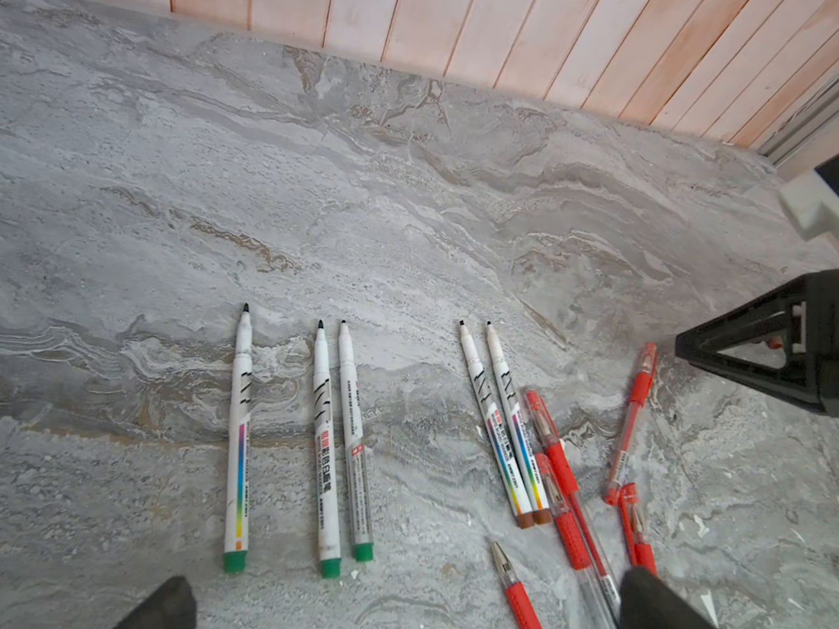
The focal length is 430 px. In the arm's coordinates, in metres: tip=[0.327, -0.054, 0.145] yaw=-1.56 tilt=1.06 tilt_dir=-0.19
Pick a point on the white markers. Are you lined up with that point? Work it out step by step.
White markers: pixel (354, 443)
Going straight down, the gripper lands at: (317, 612)
Gap right in the image ≈ 0.011 m
Gap up in the image ≈ 0.074 m
Image right, in the arm's axes = (cos(yaw), sin(yaw)) = (cos(-1.56), sin(-1.56)) = (0.011, -1.000)
Image up, in the arm's axes = (-sin(yaw), cos(yaw)) = (1.000, 0.011)
Move = gap right · image right + gap up · image up = 0.011 · (0.011, -1.000) + 0.074 · (1.000, 0.011) = (0.074, -0.010) m
New position = tip + move = (0.327, -0.054) + (0.074, -0.010) = (0.401, -0.064) m
Length of the move = √(0.074² + (-0.010)²) = 0.075 m
Lined up (within 0.02 m)? 0.075 ≥ 0.02, so no
